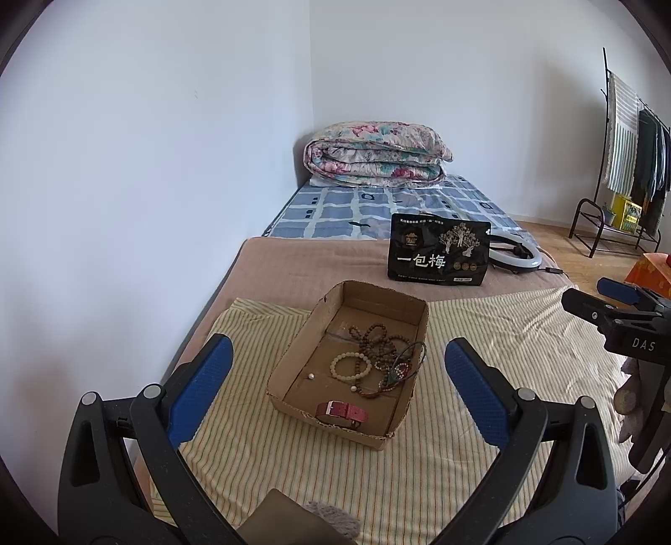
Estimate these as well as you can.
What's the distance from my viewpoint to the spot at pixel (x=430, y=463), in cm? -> about 24.6 cm
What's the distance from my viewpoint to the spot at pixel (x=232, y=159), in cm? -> about 59.6 cm
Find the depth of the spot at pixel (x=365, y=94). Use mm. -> about 1392 mm
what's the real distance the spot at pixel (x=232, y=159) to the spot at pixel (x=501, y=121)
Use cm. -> about 177.7 cm
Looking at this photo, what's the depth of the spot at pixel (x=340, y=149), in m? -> about 1.159 m
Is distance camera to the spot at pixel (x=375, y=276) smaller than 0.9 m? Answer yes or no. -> yes
